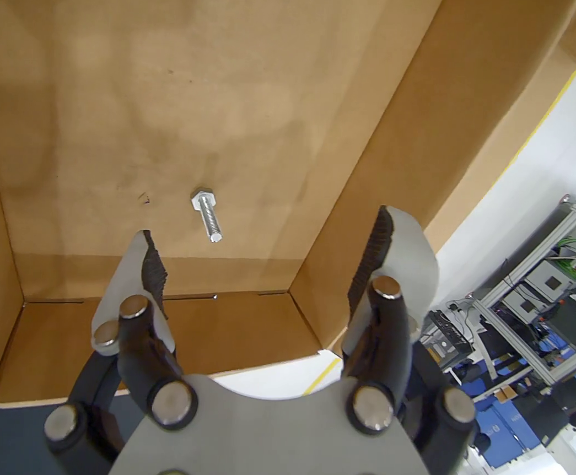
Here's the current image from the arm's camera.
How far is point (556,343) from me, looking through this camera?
268.6 cm.
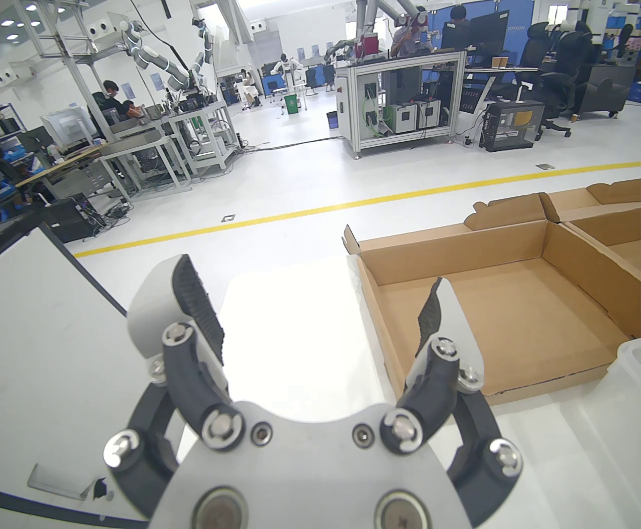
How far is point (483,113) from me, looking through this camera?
249.6 cm.
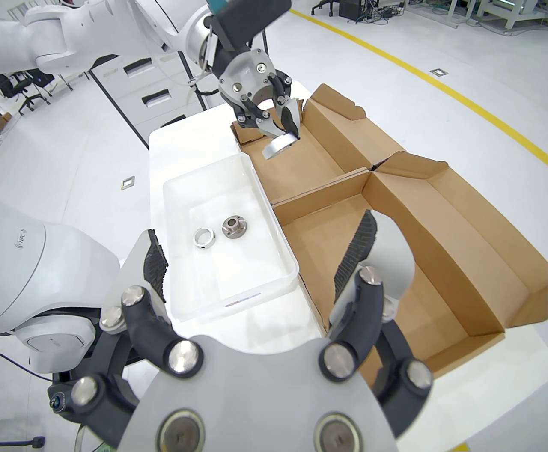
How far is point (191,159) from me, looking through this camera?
63.3 cm.
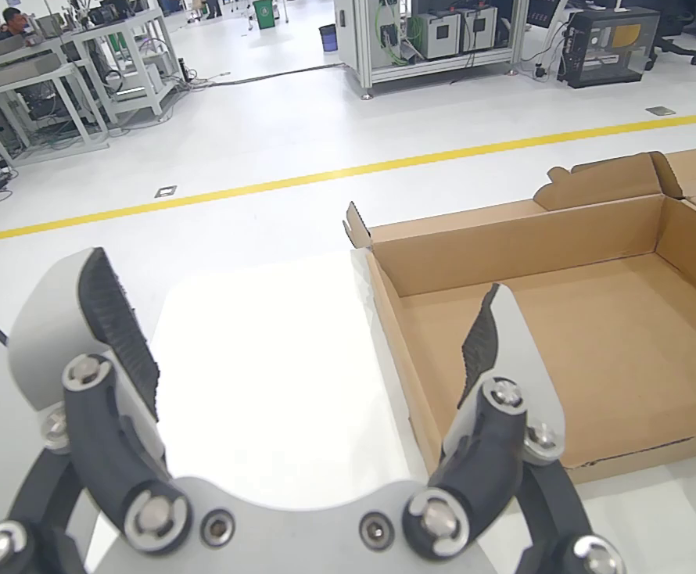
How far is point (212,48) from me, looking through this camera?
470.7 cm.
